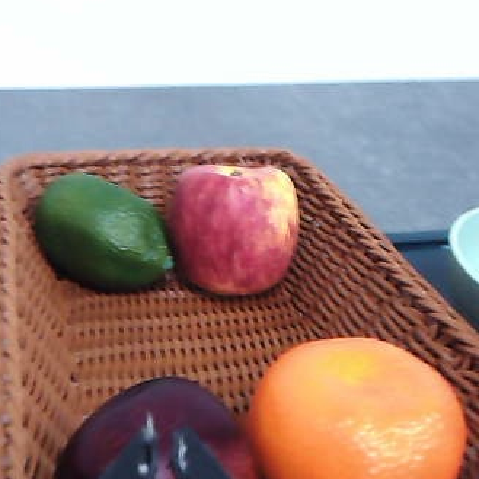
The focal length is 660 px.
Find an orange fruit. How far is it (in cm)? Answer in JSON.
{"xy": [354, 424], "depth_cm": 21.9}
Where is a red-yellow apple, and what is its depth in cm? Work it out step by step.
Position in the image: (232, 213)
Edges: (169, 228), (297, 232)
Span in pixels = sqrt((297 - 169)^2 + (232 - 228)^2) = 128 px
True span: about 6.8 cm
Distance from the camera = focal length * true span / span in pixels = 660 * 6.8 / 128 = 35.1 cm
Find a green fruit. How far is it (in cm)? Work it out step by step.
Position in the image: (99, 233)
Edges: (38, 205), (170, 267)
Span in pixels = sqrt((170 - 38)^2 + (267 - 205)^2) = 146 px
True span: about 8.0 cm
Distance from the camera = focal length * true span / span in pixels = 660 * 8.0 / 146 = 36.2 cm
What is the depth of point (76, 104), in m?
0.662
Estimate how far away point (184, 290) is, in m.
0.378
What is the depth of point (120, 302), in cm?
36.9
